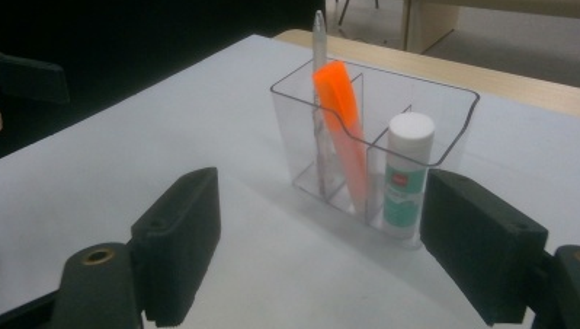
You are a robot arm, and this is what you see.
Q1. What is the Euclidean distance between the spot at pixel column 462, row 149 and the orange highlighter near column 343, row 130?
A1. About 7.8cm apart.

Q2. So how far away from us is the glue stick near column 406, row 171 in this picture?
A2. It's roughly 18.8cm from the lens.

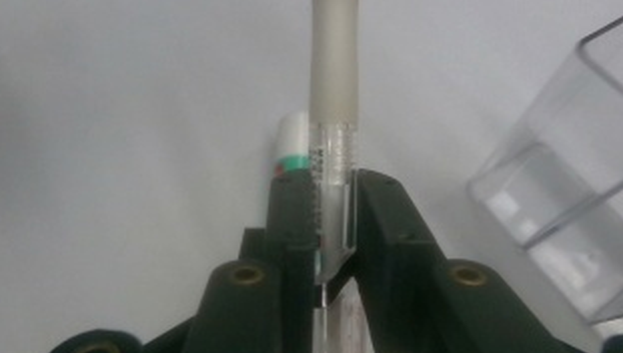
Q3. What is the Euclidean distance between the spot at pixel column 89, row 157 and the pen near column 333, row 105?
A3. About 19.2cm apart.

Q4. So how far away from us is the spot at pixel column 121, row 87 in this picture?
A4. It's roughly 25.3cm from the lens.

